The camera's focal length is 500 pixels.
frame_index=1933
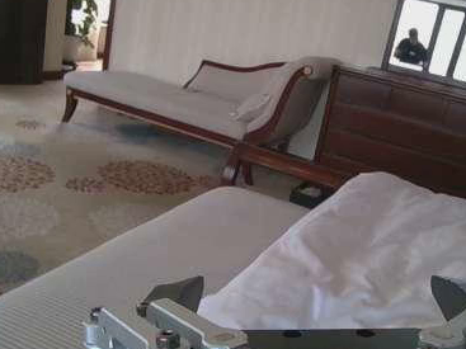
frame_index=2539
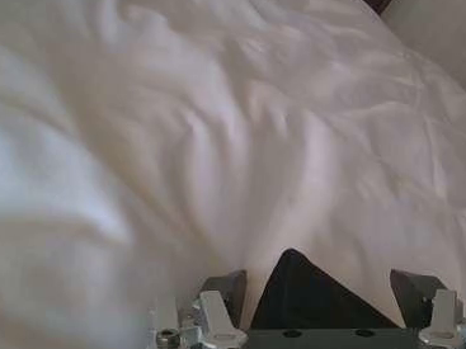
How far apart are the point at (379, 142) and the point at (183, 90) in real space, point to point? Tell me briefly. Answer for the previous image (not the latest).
About 1.57 meters.

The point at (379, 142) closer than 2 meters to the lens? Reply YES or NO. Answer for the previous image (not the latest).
NO

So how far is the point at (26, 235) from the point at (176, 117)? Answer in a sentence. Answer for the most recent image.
I get 0.12 meters.

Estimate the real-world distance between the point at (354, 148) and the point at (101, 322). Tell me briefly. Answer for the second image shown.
Close to 0.24 meters.

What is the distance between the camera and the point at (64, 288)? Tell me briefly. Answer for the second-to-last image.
Depth: 1.09 meters.

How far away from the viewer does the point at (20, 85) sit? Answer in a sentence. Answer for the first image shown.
It's roughly 4.57 meters from the lens.

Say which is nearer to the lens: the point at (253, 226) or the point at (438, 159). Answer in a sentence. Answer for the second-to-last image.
Pretty sure it's the point at (253, 226).

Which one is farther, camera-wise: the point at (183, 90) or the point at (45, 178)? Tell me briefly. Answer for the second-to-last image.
The point at (183, 90), by depth.

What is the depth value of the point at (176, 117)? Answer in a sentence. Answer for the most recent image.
The depth is 0.26 meters.

